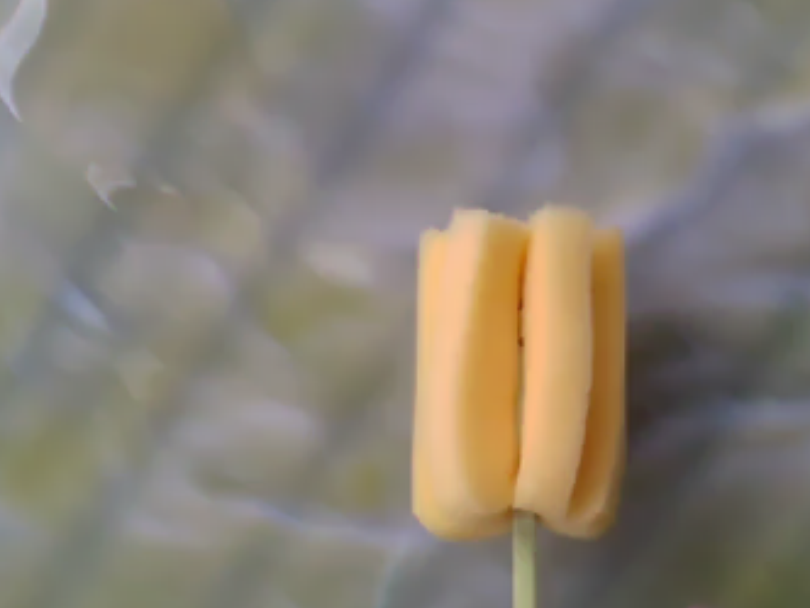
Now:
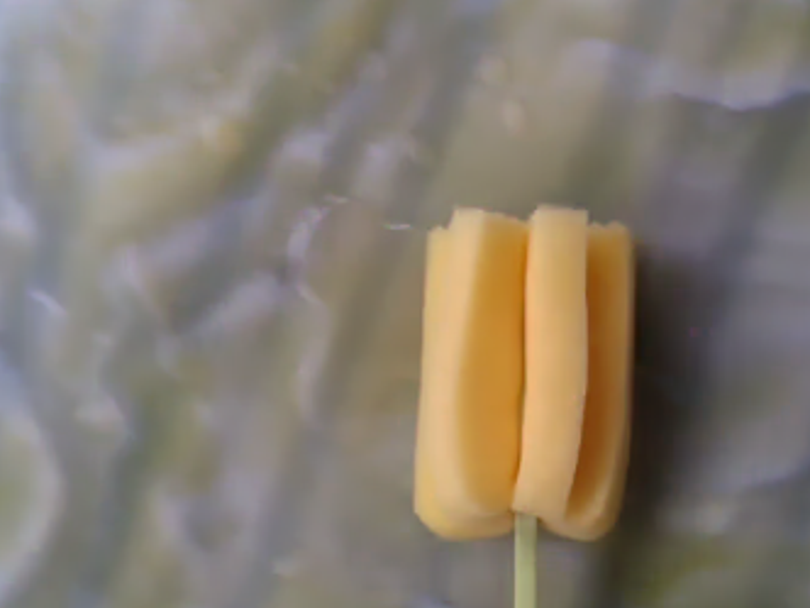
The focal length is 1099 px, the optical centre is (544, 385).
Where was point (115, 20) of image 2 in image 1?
out of view
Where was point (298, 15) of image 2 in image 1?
out of view
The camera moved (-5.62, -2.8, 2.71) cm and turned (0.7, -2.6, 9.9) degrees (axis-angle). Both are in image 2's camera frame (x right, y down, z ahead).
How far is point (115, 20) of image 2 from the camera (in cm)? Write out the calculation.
Same point in image 1: out of view, so can't triangulate
Estimated depth: about 27.7 cm
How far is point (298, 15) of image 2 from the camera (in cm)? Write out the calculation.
Same point in image 1: out of view, so can't triangulate
Estimated depth: about 27.4 cm
